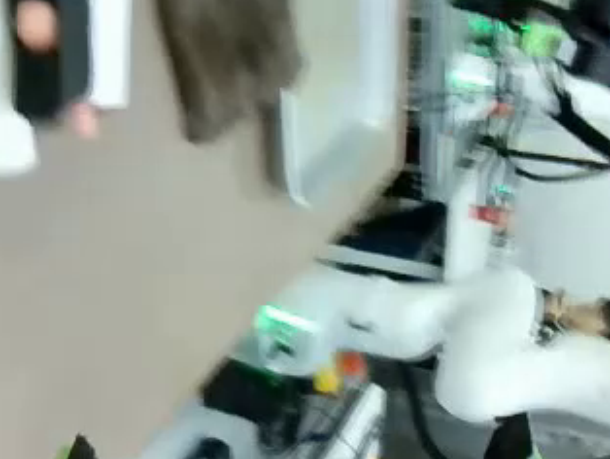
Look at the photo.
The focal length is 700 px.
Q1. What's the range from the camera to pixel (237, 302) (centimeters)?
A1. Depth: 69.1 cm.

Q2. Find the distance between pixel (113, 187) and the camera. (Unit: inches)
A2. Close to 19.0 in.

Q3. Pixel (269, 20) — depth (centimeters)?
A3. 59.5 cm from the camera.

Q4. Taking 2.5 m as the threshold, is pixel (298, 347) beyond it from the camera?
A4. No

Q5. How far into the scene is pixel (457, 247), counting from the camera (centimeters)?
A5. 216.1 cm, roughly.

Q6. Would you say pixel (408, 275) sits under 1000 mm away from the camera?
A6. No

